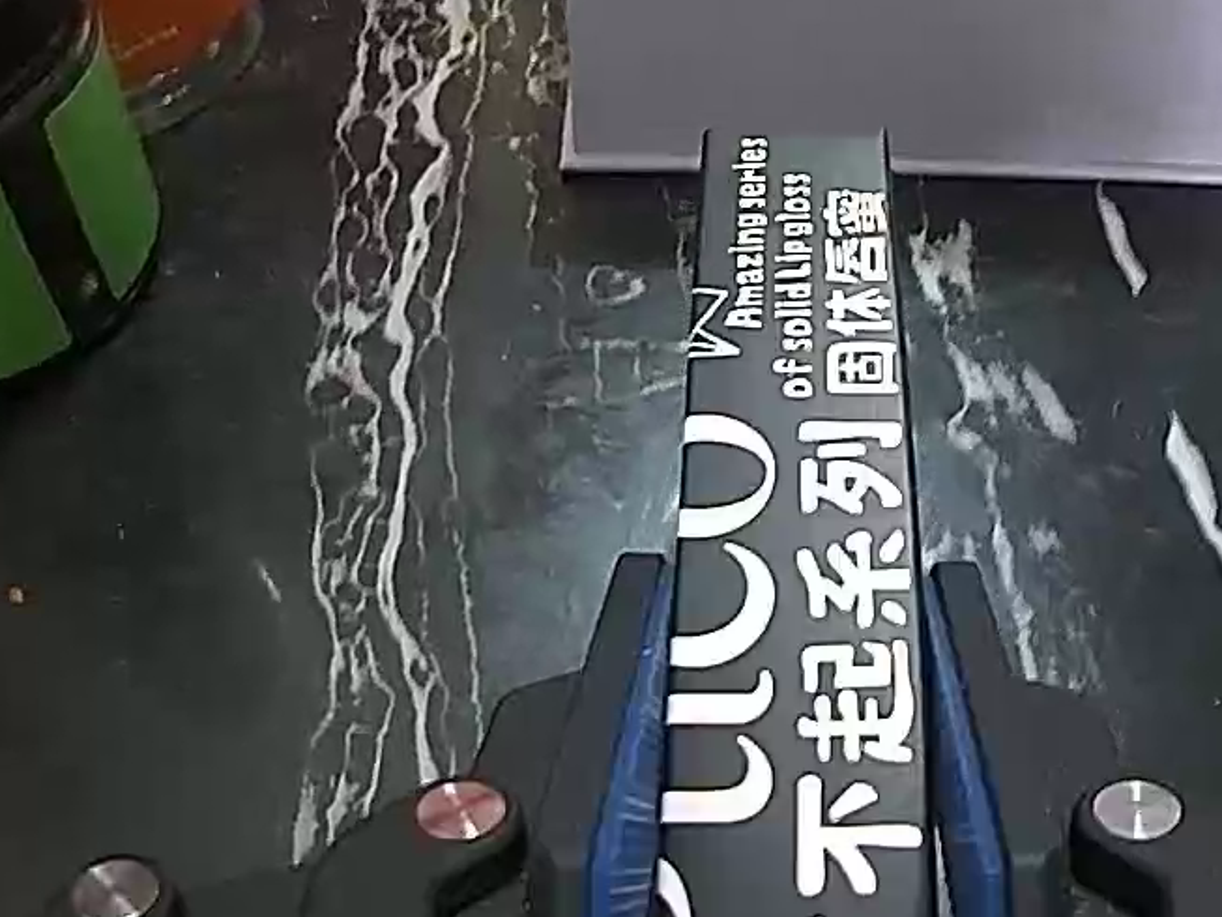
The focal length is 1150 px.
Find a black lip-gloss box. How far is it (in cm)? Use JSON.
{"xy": [794, 880], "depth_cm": 9.3}
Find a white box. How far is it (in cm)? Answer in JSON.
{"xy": [1138, 60], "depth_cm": 23.0}
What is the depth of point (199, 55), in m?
0.239
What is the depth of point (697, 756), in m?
0.100
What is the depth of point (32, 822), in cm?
13.4
